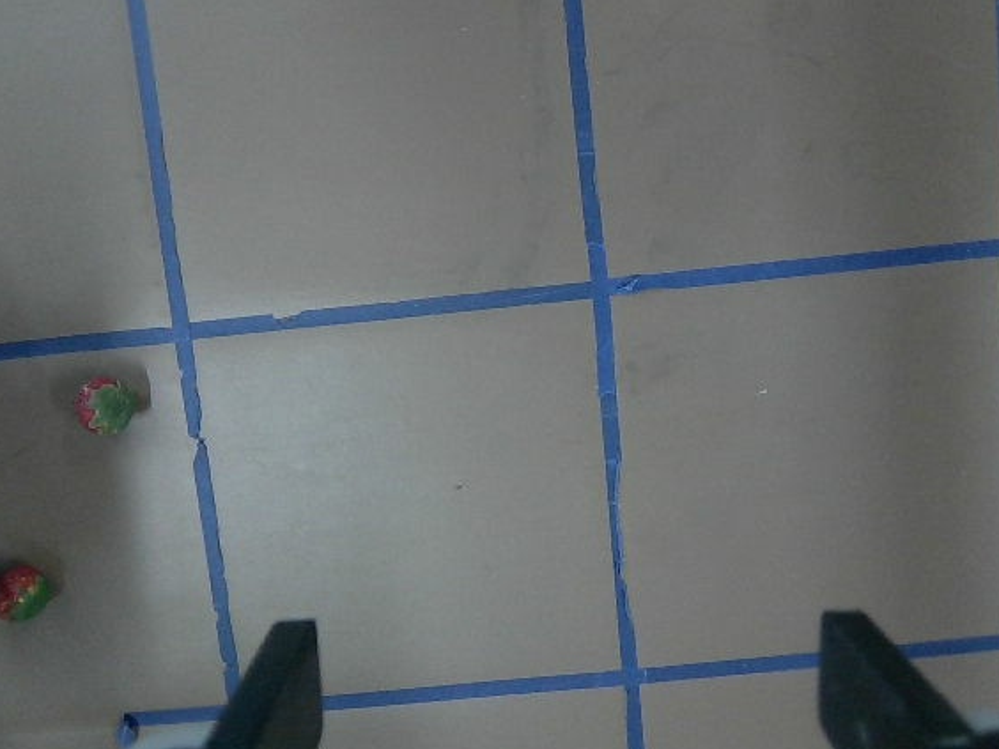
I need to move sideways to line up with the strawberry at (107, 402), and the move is 0.236 metres to the left.
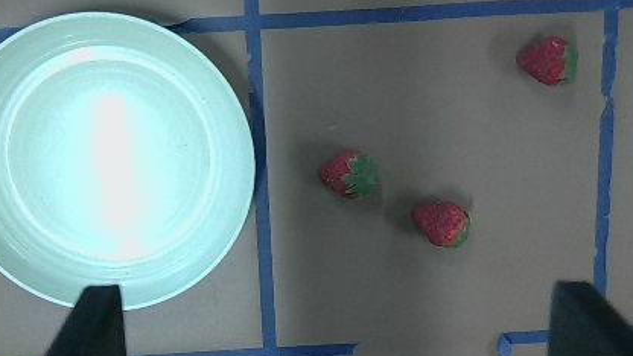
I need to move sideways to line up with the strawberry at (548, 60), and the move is 0.148 metres to the right.
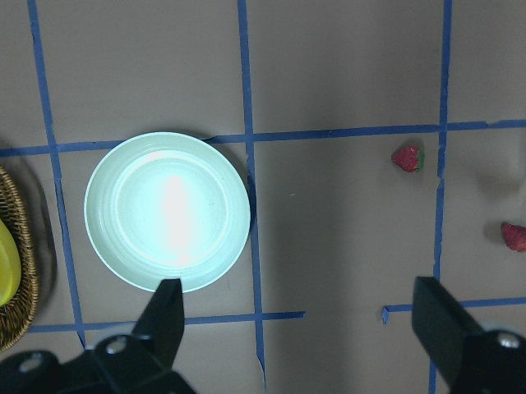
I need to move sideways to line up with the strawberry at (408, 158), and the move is 0.144 metres to the right.
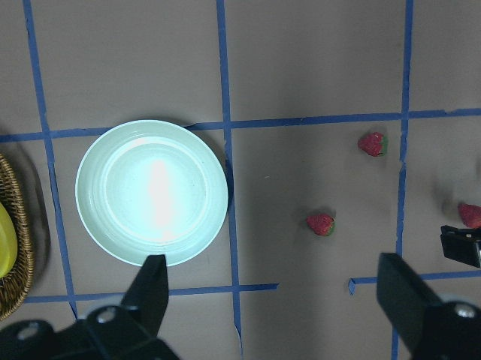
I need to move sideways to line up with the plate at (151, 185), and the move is 0.146 metres to the left.
